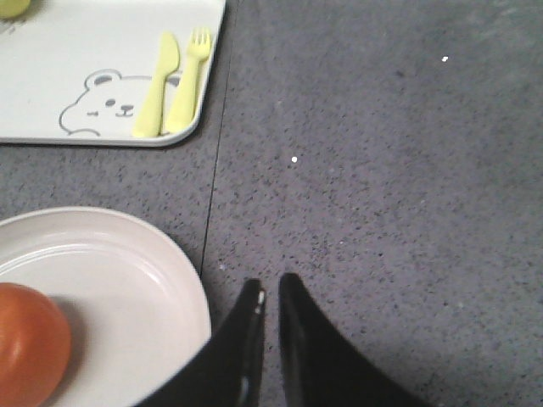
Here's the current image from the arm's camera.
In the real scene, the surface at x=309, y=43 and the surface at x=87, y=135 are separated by 24 cm, point to point.
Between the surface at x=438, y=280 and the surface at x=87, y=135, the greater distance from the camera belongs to the surface at x=87, y=135.
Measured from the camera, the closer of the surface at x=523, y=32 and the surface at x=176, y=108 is the surface at x=176, y=108.
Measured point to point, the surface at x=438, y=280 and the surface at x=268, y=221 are 12 cm apart.
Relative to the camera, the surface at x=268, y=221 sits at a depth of 30 cm.
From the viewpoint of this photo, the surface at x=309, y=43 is 45 cm away.
